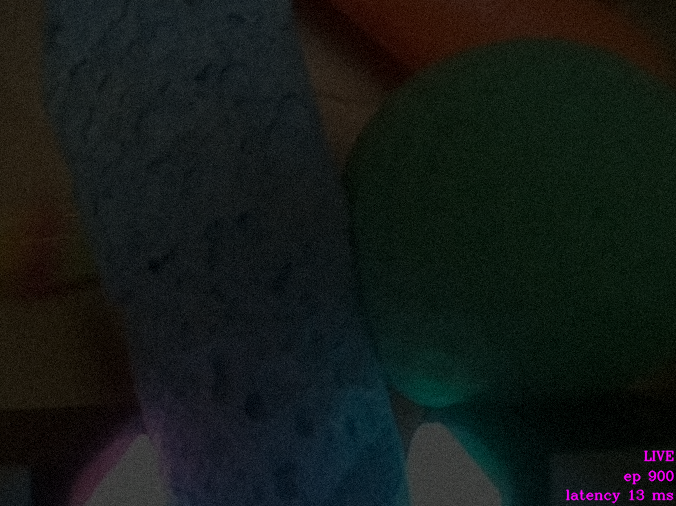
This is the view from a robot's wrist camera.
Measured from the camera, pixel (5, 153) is 0.097 metres away.
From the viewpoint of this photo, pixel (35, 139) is 0.098 metres away.
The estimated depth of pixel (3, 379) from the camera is 0.109 metres.
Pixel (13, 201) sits 0.100 metres from the camera.
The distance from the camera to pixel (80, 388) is 0.112 metres.
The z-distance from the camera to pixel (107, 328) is 0.109 metres.
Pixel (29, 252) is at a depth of 0.103 metres.
